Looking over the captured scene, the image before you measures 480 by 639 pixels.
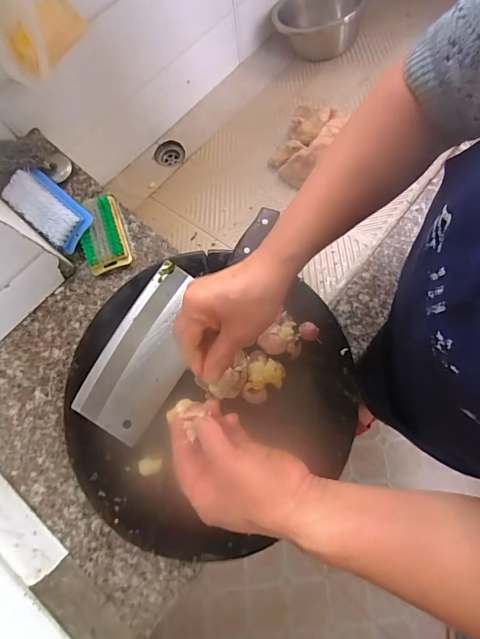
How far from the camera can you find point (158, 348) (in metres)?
0.453

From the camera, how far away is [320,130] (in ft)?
1.918

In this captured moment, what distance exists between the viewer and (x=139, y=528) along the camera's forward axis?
42.9cm

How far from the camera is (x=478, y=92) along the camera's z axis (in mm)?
232

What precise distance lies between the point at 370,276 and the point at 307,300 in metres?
0.104

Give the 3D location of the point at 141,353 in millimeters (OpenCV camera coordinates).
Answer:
(-111, 35, 452)

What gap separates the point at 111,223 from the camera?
19.51 inches

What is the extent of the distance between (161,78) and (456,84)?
1.819 feet

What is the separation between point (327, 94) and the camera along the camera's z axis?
2.139ft

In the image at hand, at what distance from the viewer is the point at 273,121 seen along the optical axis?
675 mm

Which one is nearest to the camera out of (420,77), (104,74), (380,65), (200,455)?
(420,77)

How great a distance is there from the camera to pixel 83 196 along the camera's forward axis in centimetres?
52.9

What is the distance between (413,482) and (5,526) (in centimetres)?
96.7

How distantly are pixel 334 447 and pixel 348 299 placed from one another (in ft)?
0.577

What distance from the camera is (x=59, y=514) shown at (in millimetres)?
468

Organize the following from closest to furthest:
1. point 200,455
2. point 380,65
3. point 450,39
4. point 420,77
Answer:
point 450,39 < point 420,77 < point 200,455 < point 380,65

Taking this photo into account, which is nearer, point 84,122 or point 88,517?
point 88,517

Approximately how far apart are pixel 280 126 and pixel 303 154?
0.169 m

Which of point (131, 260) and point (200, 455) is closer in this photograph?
point (200, 455)

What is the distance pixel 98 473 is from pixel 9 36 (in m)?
0.482

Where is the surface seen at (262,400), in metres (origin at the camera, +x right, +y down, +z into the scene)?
(0.026, 0.084, 0.427)

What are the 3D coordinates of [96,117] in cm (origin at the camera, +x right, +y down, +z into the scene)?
(-23.6, -33.6, 60.7)

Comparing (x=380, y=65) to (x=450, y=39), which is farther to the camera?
(x=380, y=65)
